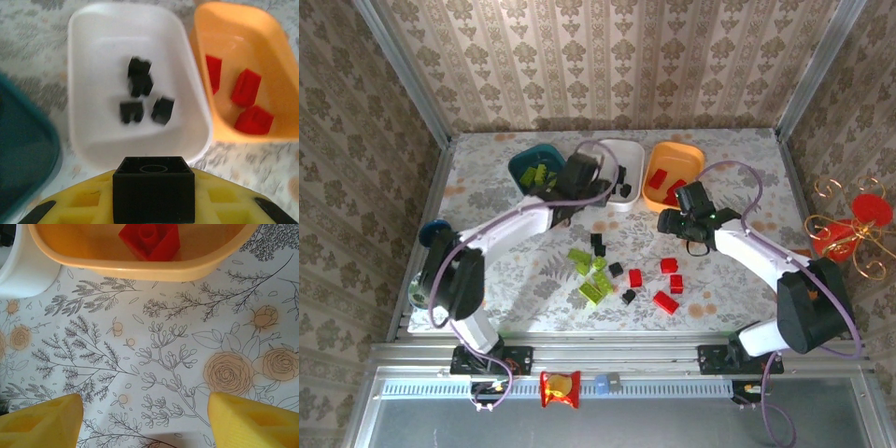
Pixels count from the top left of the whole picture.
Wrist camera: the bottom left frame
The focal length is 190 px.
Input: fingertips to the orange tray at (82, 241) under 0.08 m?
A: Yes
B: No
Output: B
